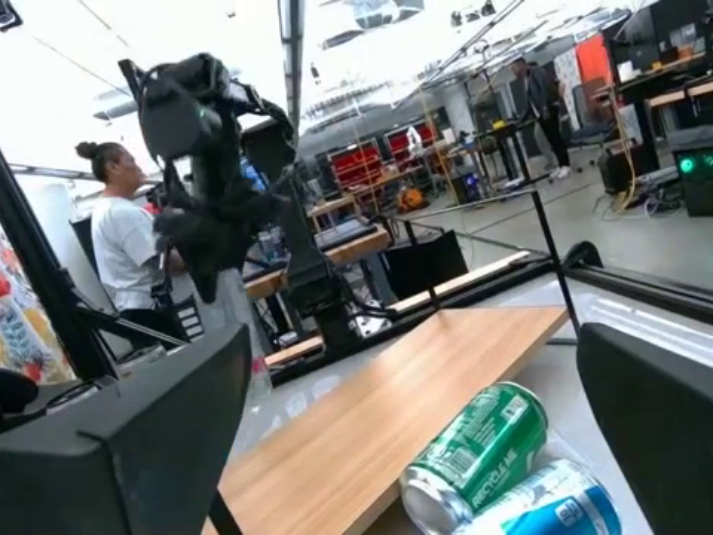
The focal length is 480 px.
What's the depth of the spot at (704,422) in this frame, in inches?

About 2.9 in

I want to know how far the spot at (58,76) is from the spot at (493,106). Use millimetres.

About 4113 mm

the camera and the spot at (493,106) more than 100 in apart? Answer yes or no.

Yes

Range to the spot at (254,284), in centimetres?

About 221.1 cm

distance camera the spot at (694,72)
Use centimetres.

About 318.6 cm

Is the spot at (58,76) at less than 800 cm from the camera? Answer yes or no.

Yes

